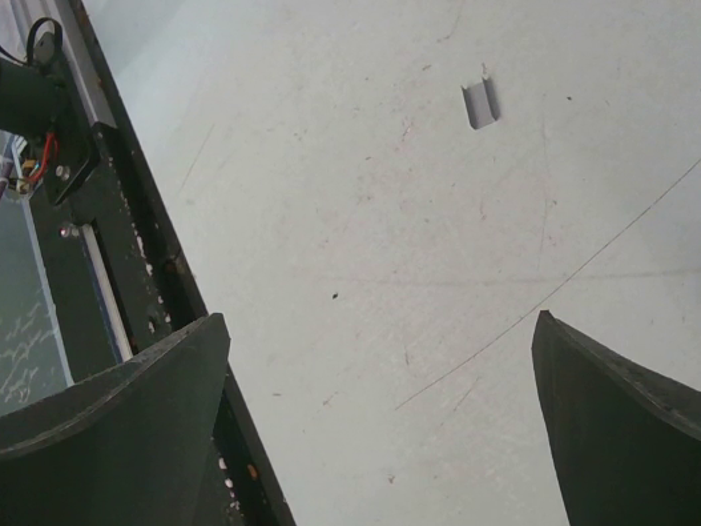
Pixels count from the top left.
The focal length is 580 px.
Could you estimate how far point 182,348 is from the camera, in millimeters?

120 mm

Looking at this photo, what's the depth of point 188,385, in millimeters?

122 mm

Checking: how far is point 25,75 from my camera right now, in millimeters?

531 mm

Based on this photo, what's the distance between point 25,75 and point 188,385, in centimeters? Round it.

52 cm

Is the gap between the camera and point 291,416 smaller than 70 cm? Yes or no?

yes

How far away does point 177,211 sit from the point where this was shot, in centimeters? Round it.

45 cm

